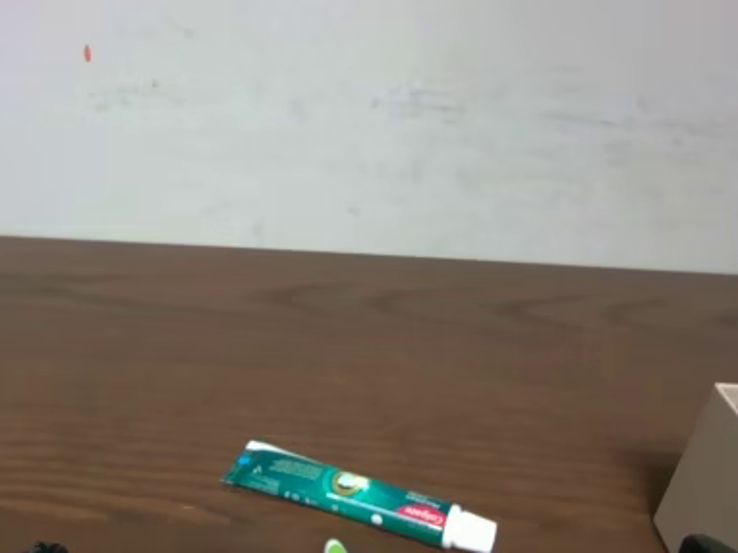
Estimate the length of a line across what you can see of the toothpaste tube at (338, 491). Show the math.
Actual span ≈ 14.0 cm
Opposite edges: (238, 461), (494, 538)
Apparent span = √((494 - 238)² + (538 - 461)²) = 267 px
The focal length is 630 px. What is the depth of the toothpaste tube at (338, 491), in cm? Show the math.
Distance from the camera = focal length × actual span / apparent span = 630 × 14.0 / 267 = 33.0 cm
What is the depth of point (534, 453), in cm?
38.0
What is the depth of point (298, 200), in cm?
58.9
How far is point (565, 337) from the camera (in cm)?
50.6
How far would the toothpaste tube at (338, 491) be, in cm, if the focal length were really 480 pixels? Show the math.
Distance from the camera = focal length × actual span / apparent span = 480 × 14.0 / 267 = 25.2 cm
